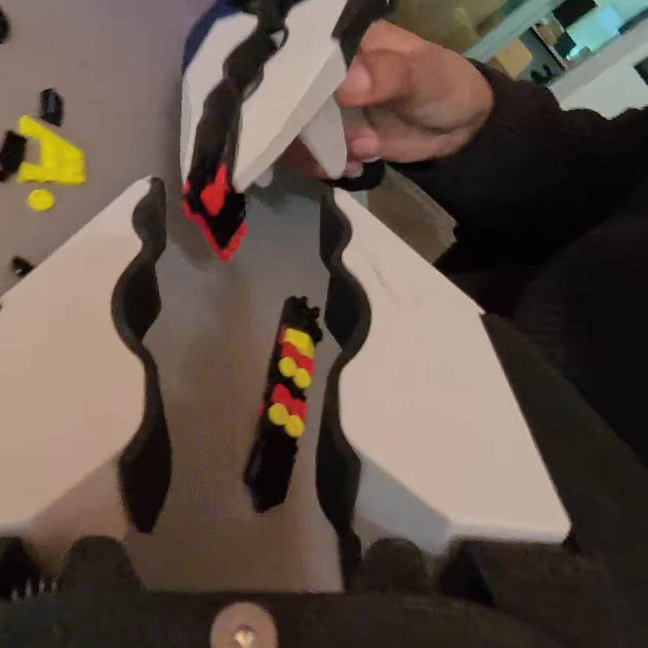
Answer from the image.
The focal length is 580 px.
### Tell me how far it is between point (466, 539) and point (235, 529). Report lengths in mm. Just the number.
142

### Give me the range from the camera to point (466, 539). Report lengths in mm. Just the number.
69

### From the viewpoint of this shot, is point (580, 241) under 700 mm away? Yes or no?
Yes

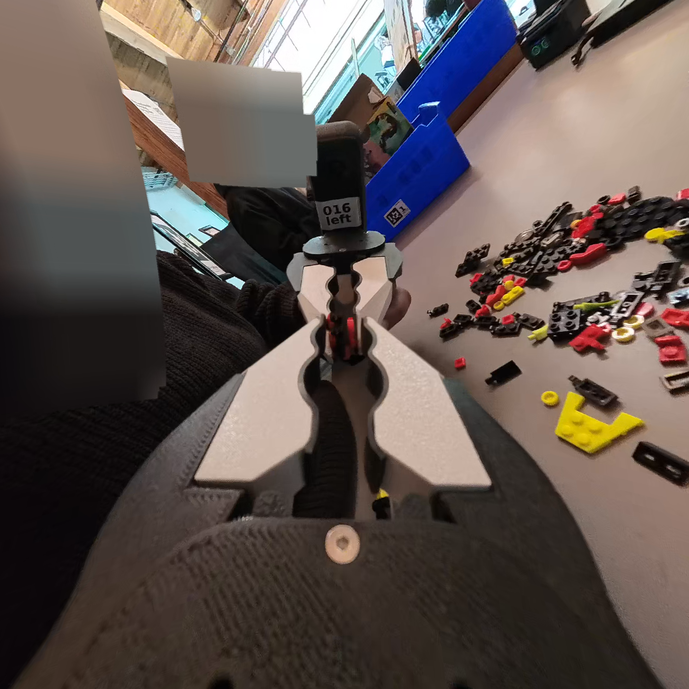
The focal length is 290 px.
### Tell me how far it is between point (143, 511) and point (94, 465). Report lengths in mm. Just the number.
146

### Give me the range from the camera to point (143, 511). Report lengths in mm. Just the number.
58

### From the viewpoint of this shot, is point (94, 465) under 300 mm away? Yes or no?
Yes

